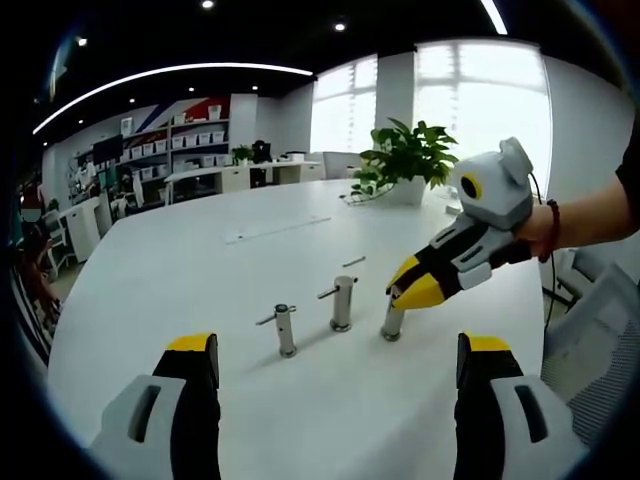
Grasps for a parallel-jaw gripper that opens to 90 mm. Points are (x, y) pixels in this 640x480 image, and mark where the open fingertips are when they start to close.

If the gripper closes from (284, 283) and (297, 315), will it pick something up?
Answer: No

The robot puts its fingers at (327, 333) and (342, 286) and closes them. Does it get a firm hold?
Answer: Yes

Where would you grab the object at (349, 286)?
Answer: [[330, 287], [363, 318]]

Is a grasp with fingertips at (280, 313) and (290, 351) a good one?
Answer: Yes

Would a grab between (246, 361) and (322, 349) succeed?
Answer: No

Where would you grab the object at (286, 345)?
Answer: [[247, 340], [310, 324]]

